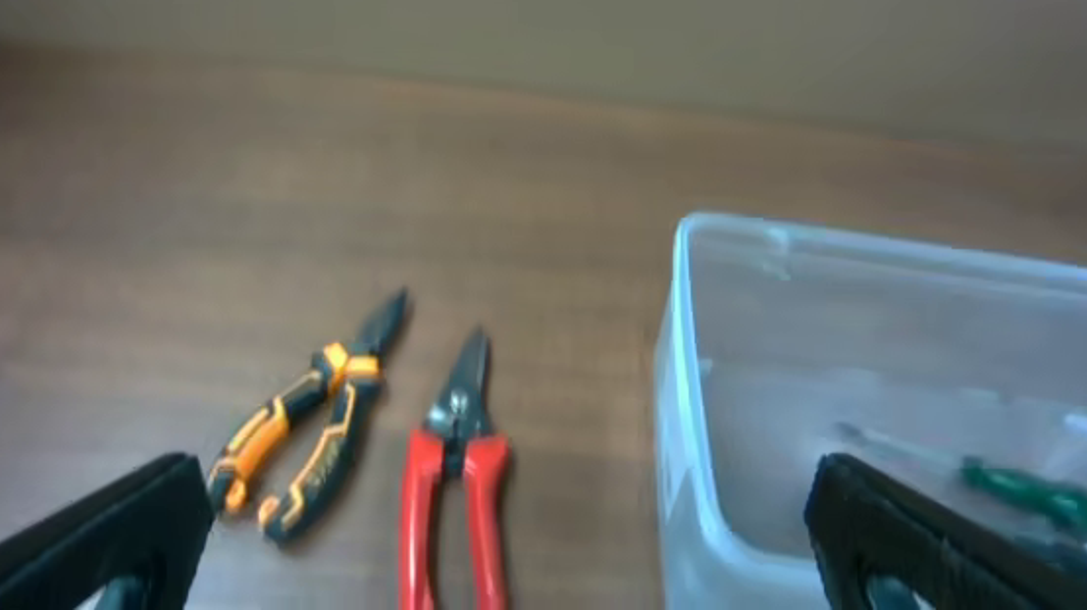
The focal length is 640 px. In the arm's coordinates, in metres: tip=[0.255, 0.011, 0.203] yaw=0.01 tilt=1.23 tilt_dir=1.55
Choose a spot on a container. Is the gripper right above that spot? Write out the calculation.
Container: at (954, 348)
Going straight down, the gripper lands: below the image
Offset right in the image ≈ 0.273 m
Offset up in the image ≈ 0.177 m
Image right, in the arm's axes = (cos(yaw), sin(yaw)) = (cos(0.01), sin(0.01)) = (1.000, 0.010)
Image up, in the arm's axes = (-sin(yaw), cos(yaw)) = (-0.010, 1.000)
Move = offset right × image right + offset up × image up = 0.273 × (1.000, 0.010) + 0.177 × (-0.010, 1.000) = (0.271, 0.180) m
Goal = tip + move = (0.255, 0.011) + (0.271, 0.180) = (0.526, 0.191) m
Length of the move = √(0.271² + 0.180²) = 0.325 m
Lined up (within 0.02 m)? 0.325 ≥ 0.02, so no
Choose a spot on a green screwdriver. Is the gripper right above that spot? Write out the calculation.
Green screwdriver: at (1082, 510)
Going straight down, the gripper lands: below the image
Offset right in the image ≈ 0.313 m
Offset up in the image ≈ 0.092 m
Image right, in the arm's axes = (cos(yaw), sin(yaw)) = (cos(0.01), sin(0.01)) = (1.000, 0.010)
Image up, in the arm's axes = (-sin(yaw), cos(yaw)) = (-0.010, 1.000)
Move = offset right × image right + offset up × image up = 0.313 × (1.000, 0.010) + 0.092 × (-0.010, 1.000) = (0.312, 0.095) m
Goal = tip + move = (0.255, 0.011) + (0.312, 0.095) = (0.567, 0.106) m
Length of the move = √(0.312² + 0.095²) = 0.326 m
Lined up (within 0.02 m)? 0.326 ≥ 0.02, so no
